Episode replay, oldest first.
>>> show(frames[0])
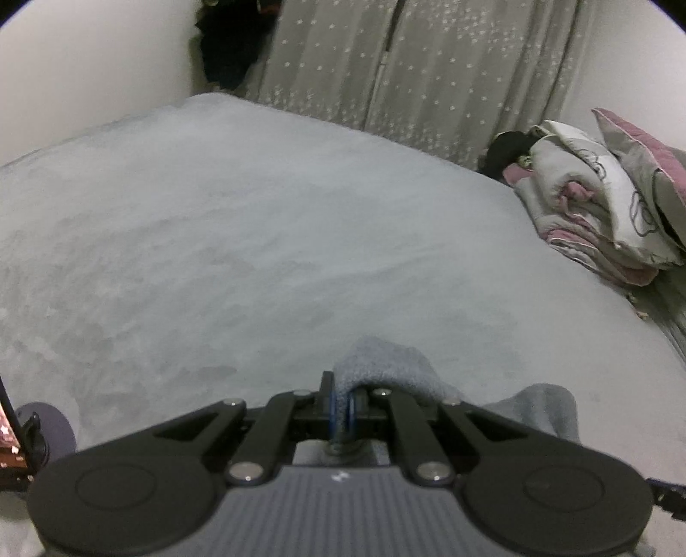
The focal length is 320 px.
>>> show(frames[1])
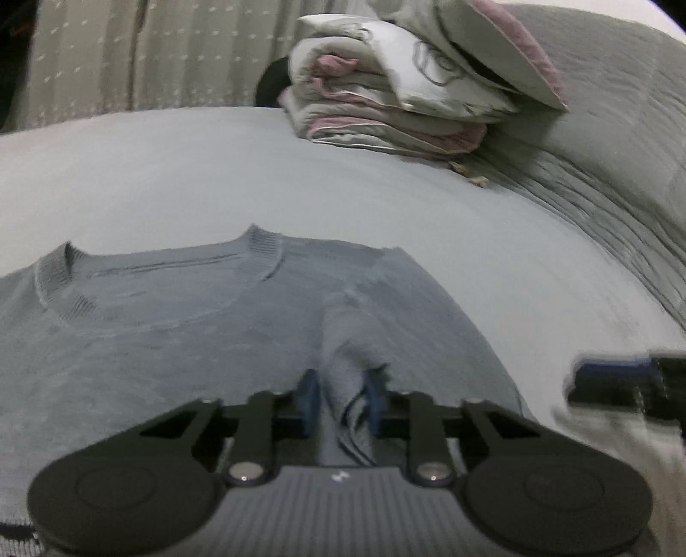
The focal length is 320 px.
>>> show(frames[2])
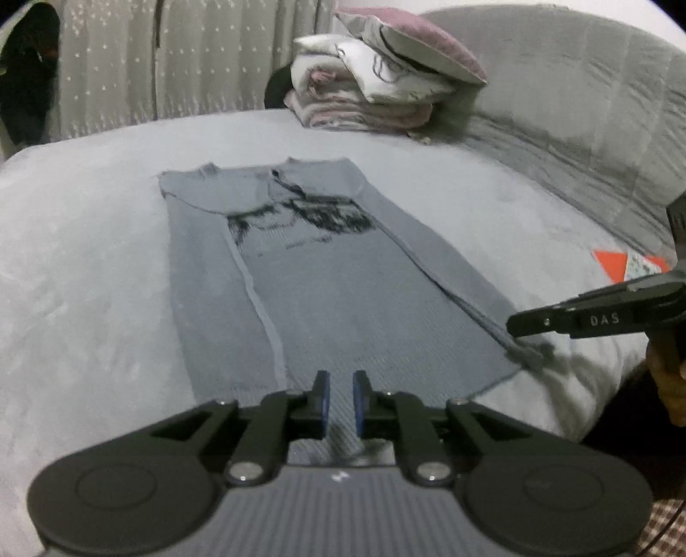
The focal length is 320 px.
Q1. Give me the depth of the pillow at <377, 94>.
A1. 832 millimeters

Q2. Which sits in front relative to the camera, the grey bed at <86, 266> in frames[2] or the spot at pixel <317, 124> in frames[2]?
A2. The grey bed at <86, 266> in frames[2]

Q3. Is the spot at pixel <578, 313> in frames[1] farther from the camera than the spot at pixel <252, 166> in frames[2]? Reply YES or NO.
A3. NO

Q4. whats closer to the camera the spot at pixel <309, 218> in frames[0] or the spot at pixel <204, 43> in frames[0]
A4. The spot at pixel <309, 218> in frames[0]

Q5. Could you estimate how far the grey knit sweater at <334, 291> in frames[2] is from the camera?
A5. 268 millimeters

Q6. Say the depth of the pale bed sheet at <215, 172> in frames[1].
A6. 354 millimeters

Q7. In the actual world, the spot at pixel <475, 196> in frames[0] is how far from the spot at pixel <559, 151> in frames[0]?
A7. 382 millimeters

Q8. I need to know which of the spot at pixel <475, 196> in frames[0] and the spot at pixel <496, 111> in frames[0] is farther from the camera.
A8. The spot at pixel <496, 111> in frames[0]

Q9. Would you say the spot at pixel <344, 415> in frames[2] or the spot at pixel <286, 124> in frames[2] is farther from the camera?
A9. The spot at pixel <286, 124> in frames[2]

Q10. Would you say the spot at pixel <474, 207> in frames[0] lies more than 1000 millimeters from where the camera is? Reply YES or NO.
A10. NO

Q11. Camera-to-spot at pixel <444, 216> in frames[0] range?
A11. 643 millimeters

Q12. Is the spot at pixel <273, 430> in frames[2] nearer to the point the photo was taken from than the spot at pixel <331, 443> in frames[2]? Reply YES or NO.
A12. YES

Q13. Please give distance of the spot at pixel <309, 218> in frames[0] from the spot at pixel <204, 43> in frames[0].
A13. 1948 millimeters

